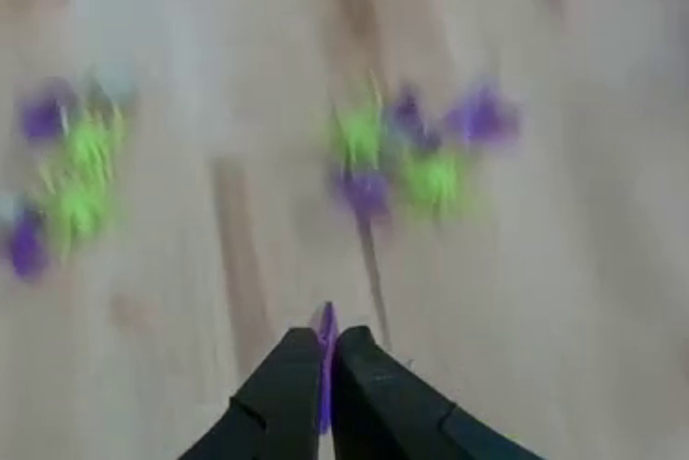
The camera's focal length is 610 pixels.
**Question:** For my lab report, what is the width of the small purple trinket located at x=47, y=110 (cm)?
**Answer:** 2.2

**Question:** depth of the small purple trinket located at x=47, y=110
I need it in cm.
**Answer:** 21.5

